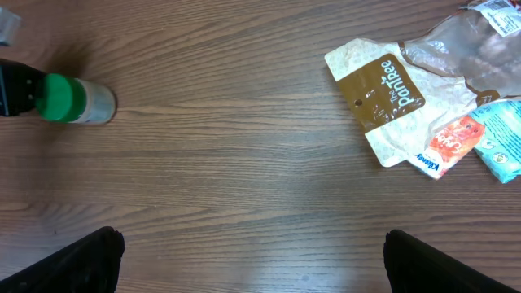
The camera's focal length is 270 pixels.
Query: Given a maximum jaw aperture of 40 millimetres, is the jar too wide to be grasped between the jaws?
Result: yes
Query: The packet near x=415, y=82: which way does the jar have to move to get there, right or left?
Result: right
